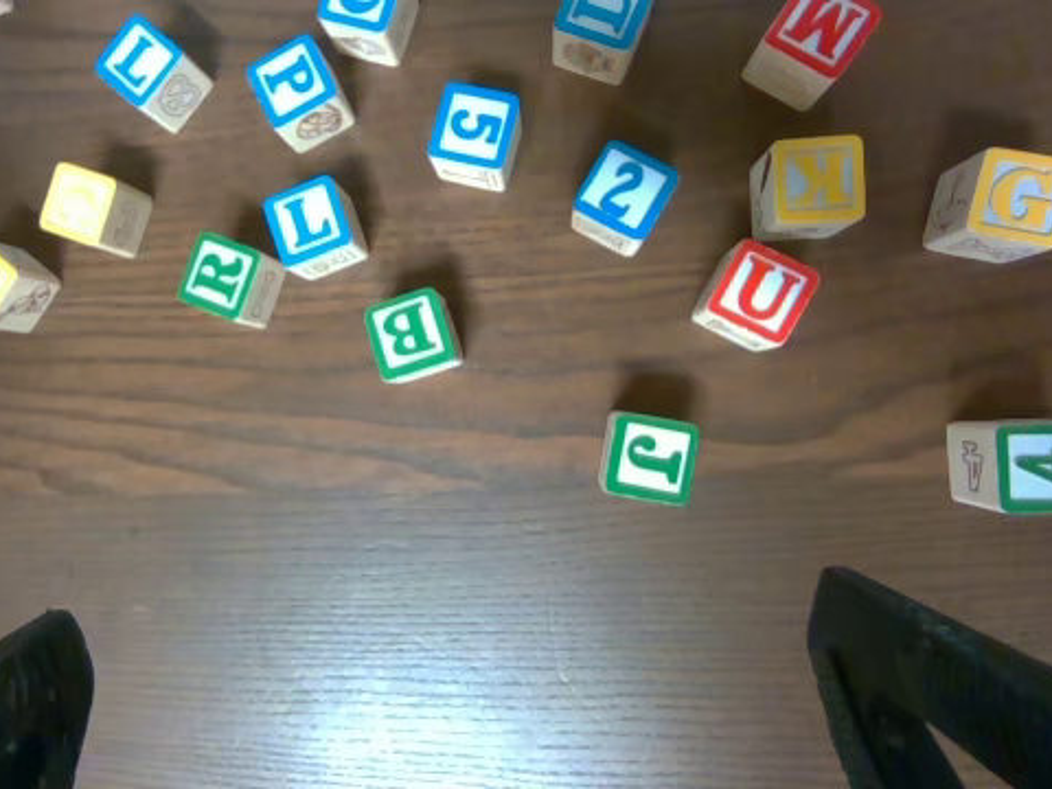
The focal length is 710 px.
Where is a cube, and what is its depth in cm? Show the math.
Location: (1004, 198)
Opposite edges: (993, 262), (1012, 152)
Apparent size = √((1012 − 993)² + (262 − 152)²) = 112 px
True size ≈ 3.9 cm
Depth = focal length × true size ÷ apparent size = 710 × 3.9 ÷ 112 = 24.7 cm
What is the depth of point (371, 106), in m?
0.311
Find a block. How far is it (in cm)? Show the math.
Location: (1024, 463)
Opposite edges: (1023, 421), (1023, 513)
Apparent size = 513 − 421 = 92 px
True size ≈ 3.1 cm
Depth = focal length × true size ÷ apparent size = 710 × 3.1 ÷ 92 = 23.9 cm
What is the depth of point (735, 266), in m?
0.256
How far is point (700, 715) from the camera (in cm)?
28.4
